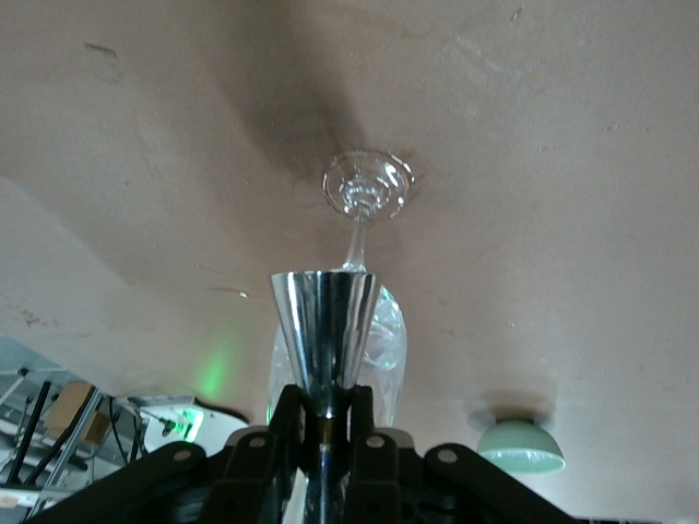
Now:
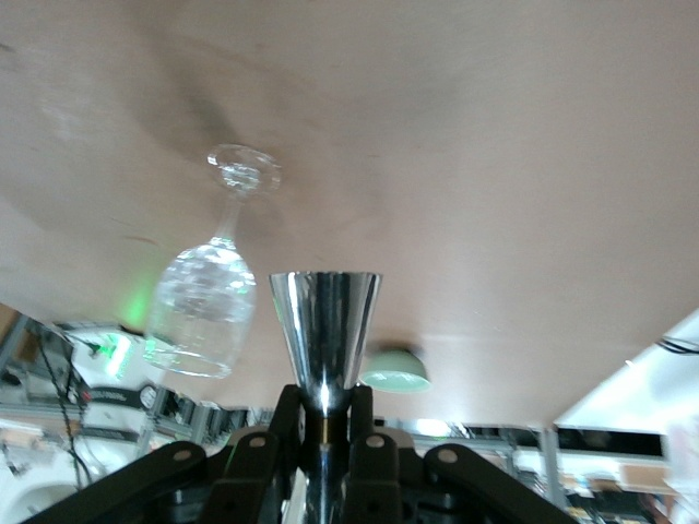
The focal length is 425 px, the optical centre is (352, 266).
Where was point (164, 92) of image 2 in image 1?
[282, 85]
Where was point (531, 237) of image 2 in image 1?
out of view
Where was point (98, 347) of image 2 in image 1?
[171, 423]
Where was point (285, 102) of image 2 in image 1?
[435, 79]
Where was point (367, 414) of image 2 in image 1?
on the gripper
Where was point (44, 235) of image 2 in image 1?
[126, 292]
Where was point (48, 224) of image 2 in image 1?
[131, 278]
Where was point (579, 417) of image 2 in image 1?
out of view
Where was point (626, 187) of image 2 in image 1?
out of view
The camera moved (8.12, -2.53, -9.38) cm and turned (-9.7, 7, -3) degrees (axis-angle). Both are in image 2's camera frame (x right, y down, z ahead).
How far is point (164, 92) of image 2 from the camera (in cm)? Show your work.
Match in image 1: (282, 85)
Lens distortion: small
Without the rotation = (282, 85) rotated by (9.7, -7, 3) degrees = (231, -20)
Parallax in y = -20 - 92 = -112 px
Pixels from centre = -20 - 266 = -286 px
Depth = (focal length × move down - pixels from centre × move ahead) / parallax = (425 × (-2.53) - (-286) × (-9.38)) / (-112) = (-1075.25 - 2682.68) / (-112) = -3757.93 / (-112) = 33.6 cm
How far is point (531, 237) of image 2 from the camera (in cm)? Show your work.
Match in image 1: out of view, so can't triangulate
Depth ≈ 46.3 cm
